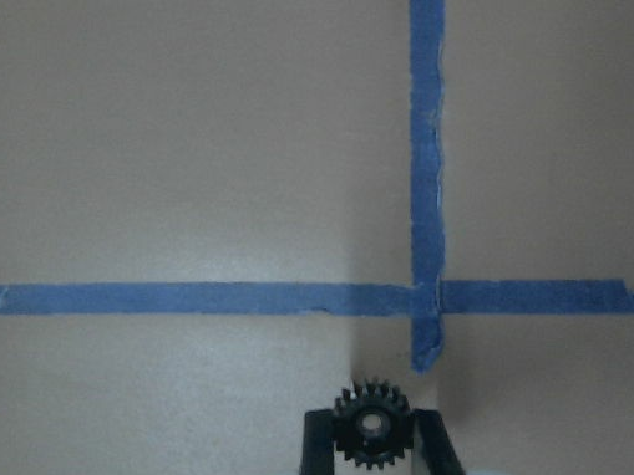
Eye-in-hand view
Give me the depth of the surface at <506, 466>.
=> 16.8 cm or so.
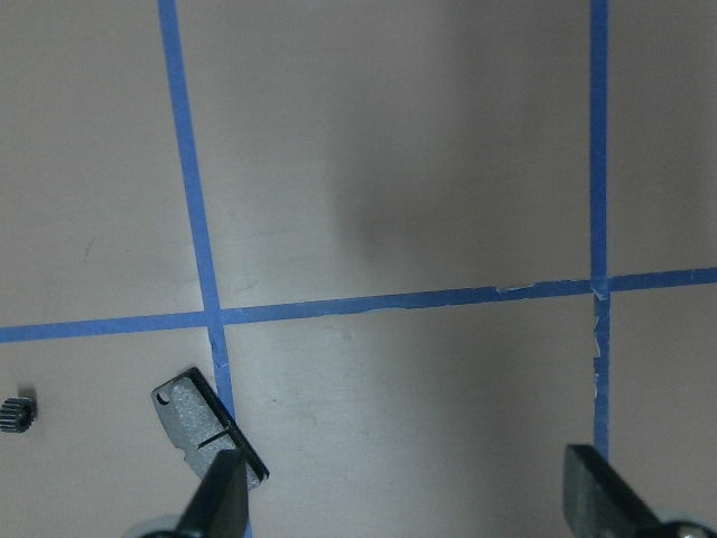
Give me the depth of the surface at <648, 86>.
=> 29.7 cm or so.
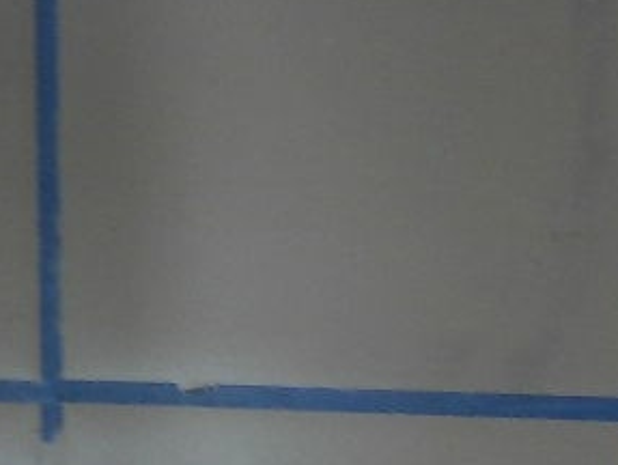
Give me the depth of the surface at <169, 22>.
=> 42.1 cm or so.
